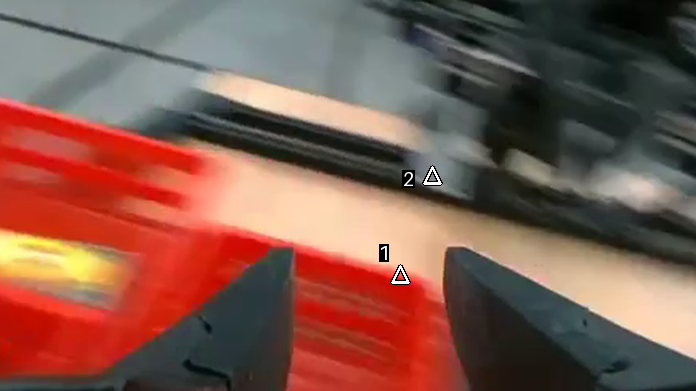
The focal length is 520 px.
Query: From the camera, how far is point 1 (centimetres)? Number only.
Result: 23
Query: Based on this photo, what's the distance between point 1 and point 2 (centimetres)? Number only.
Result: 37
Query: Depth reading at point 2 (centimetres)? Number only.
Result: 59
